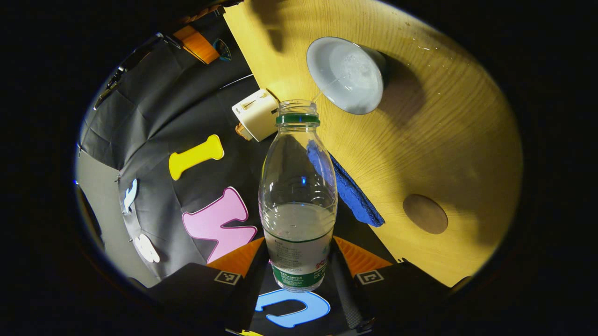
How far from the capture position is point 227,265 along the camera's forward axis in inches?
3.03

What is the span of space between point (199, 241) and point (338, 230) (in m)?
0.535

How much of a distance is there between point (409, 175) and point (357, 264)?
0.157 meters

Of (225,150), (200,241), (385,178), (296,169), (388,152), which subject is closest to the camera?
(296,169)

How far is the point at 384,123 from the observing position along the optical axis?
15.7 cm

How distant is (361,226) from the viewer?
0.496 m

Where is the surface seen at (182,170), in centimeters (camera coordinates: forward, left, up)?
(53.3, 54.8, 0.2)

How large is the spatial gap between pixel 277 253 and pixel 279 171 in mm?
75

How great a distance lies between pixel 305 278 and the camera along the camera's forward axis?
0.106 m

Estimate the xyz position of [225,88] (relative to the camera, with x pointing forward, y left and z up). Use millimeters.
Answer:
(684, 451, 555)

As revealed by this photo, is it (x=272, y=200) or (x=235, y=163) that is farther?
(x=235, y=163)

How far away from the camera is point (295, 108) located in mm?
96

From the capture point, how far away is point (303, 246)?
95mm

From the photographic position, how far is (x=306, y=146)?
0.096 meters

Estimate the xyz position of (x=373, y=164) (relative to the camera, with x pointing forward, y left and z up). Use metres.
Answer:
(0.248, -0.126, 0.012)

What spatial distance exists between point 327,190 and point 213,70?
3.181ft

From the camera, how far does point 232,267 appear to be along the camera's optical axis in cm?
7.6

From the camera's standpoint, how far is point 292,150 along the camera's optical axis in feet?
0.311

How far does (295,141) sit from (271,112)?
458 millimetres

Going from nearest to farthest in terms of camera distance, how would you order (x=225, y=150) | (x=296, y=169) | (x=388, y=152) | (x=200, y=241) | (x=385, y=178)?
(x=296, y=169) < (x=388, y=152) < (x=385, y=178) < (x=200, y=241) < (x=225, y=150)

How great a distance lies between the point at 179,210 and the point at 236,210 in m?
0.300

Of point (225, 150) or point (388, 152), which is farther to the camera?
point (225, 150)

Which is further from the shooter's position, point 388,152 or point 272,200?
point 388,152
